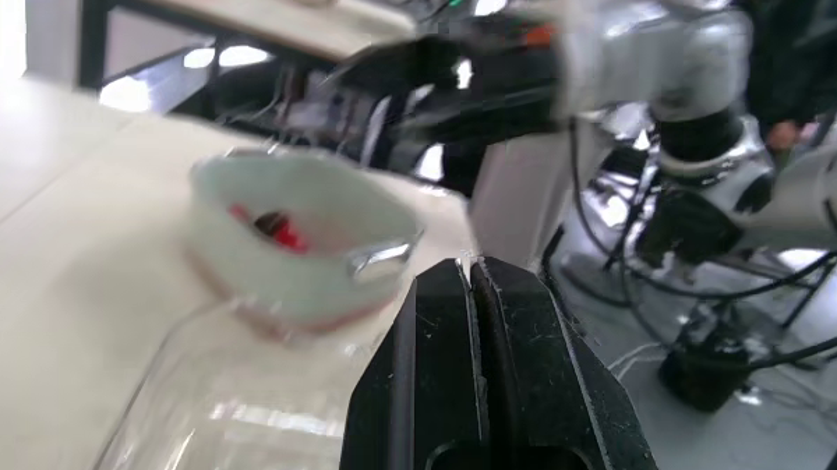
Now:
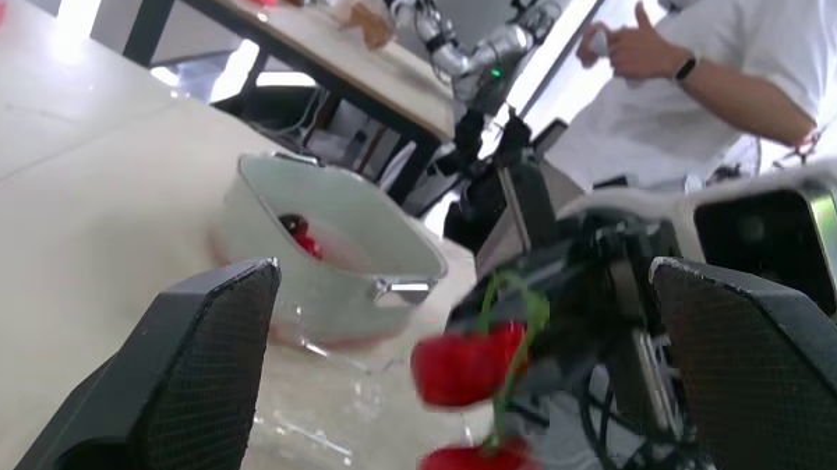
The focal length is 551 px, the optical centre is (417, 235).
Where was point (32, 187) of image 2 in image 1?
[0, 249]
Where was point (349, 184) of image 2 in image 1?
[312, 165]
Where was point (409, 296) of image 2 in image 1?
[394, 260]
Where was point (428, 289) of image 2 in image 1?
[408, 250]
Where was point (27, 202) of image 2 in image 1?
out of view
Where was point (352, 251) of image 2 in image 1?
[332, 229]
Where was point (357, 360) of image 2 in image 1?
[357, 335]
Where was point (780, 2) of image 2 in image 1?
out of view
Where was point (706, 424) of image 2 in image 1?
on the gripper
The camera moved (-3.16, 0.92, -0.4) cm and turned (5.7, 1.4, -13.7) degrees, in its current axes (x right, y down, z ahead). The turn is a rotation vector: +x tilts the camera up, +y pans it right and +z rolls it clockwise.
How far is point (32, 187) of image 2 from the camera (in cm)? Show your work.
Same point in image 1: (0, 249)
Lens distortion: small
Without the rotation = (0, 249) rotated by (-5.7, -1.4, 13.7) degrees = (-19, 201)
Parallax in x = -19 - 32 = -51 px
Pixels from centre = -19 - 417 = -436 px
Depth = (focal length * move right - pixels from centre * move ahead) / parallax = (551 * (-3.16) - (-436) * (-0.4)) / (-51) = (-1741.16 - 174.4) / (-51) = -1915.56 / (-51) = 37.6 cm
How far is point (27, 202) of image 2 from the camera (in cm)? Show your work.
Same point in image 1: out of view, so can't triangulate
Depth ≈ 35.6 cm
